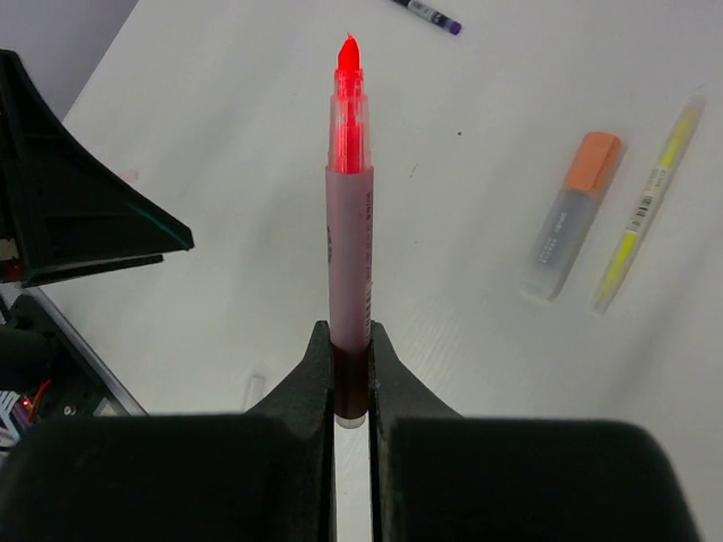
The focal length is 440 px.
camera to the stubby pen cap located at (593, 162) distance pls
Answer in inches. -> 11.2 in
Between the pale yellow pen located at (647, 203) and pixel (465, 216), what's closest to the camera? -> the pale yellow pen located at (647, 203)
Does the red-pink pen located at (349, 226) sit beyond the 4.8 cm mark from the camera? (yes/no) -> yes
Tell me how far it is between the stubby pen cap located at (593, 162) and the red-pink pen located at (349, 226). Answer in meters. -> 0.247 m
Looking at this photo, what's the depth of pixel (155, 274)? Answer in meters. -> 0.444 m
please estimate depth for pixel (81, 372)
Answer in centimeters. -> 43.4 cm
